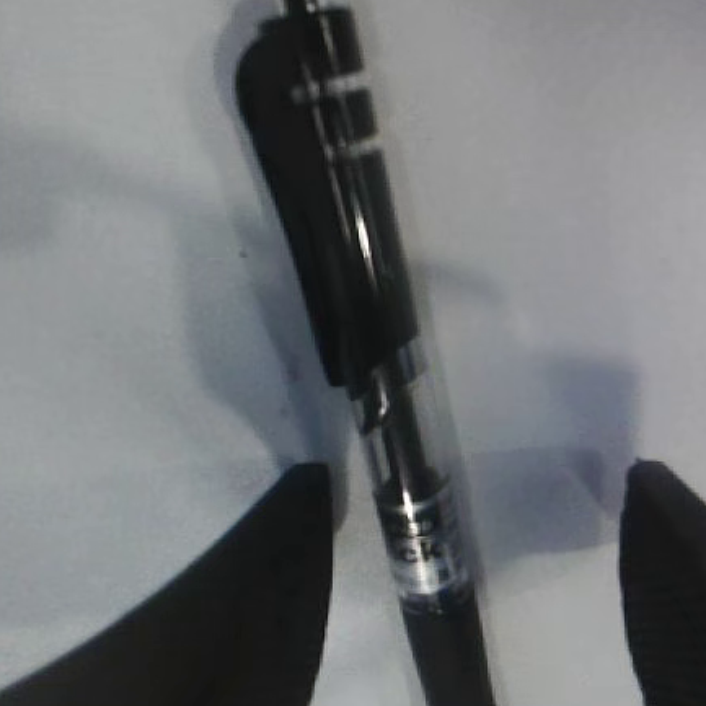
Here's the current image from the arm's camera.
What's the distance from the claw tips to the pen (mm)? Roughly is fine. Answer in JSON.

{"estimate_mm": 66}

